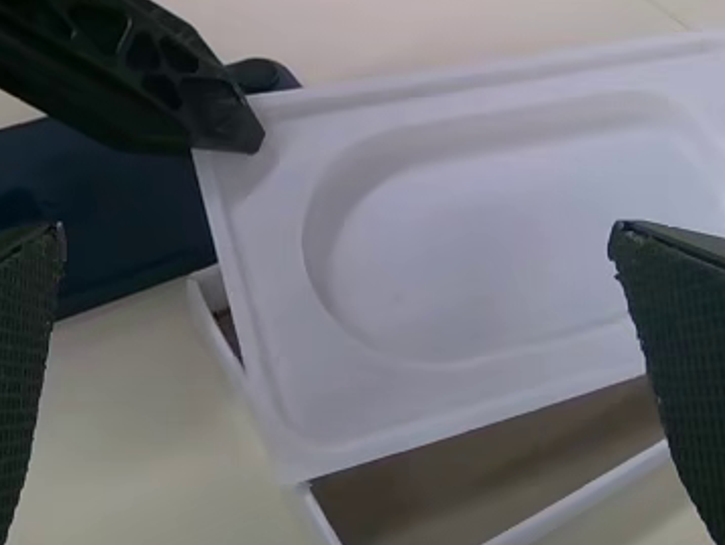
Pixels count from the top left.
Compute the depth of the point at x=355, y=223 in camera coordinates. (in centimetres)
18.9 centimetres
Does this frame include the white box? Reply YES or NO.
YES
